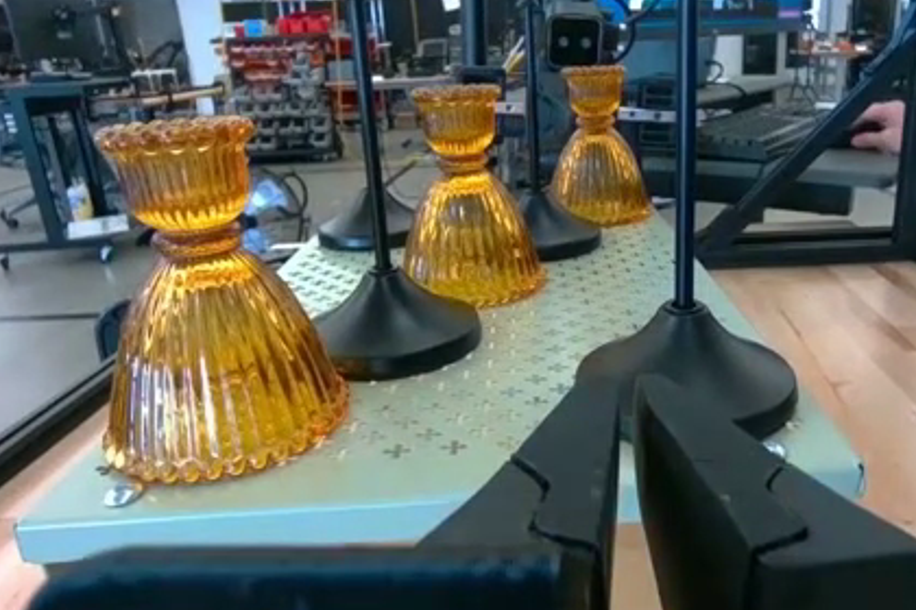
Prompt: How far to go forward till I'm level with the amber holder at (214,306)?
Response: 3.9 inches

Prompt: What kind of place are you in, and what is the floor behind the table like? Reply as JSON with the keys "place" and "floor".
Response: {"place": "workshop or lab", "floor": "smooth and grey"}

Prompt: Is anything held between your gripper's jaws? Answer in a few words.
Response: No, nothing is held.

Prompt: In order to align with the amber holder at (214,306), should the arm translate left or right?
Response: left

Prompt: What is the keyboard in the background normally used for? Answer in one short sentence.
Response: It is used for typing on a computer.

